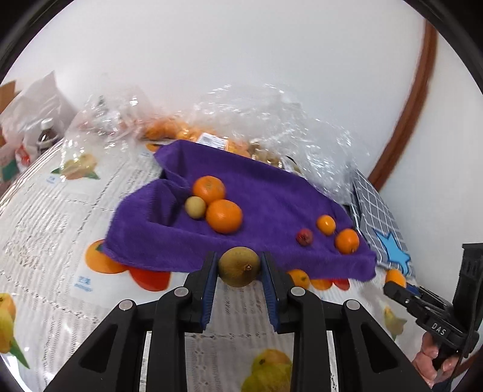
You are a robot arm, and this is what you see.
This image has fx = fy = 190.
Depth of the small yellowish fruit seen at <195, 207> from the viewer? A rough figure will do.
0.20 meters
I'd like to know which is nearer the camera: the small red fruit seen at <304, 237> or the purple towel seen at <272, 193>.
the small red fruit
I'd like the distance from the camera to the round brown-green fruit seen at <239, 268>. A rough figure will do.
0.10 meters
